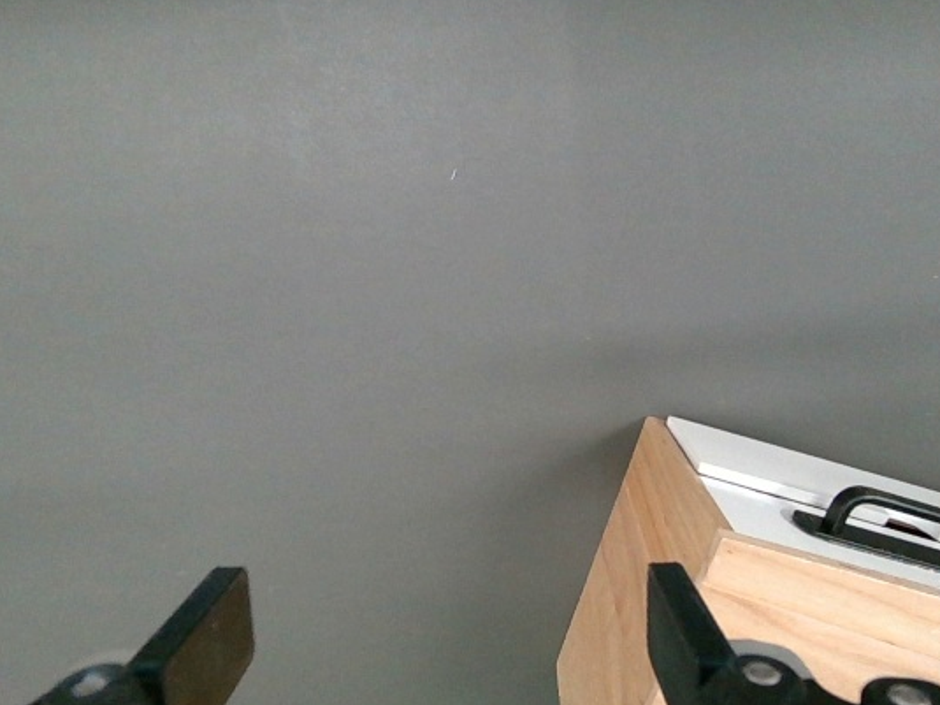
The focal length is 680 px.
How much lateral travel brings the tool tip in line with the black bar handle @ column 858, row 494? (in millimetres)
Close to 236 mm to the right.

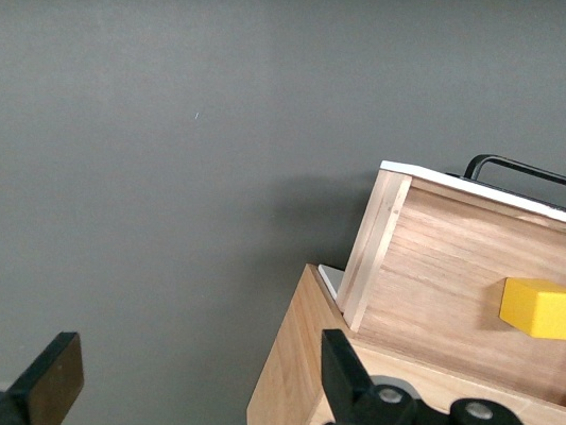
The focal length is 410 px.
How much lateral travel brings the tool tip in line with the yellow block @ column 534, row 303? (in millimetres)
Close to 324 mm to the right.

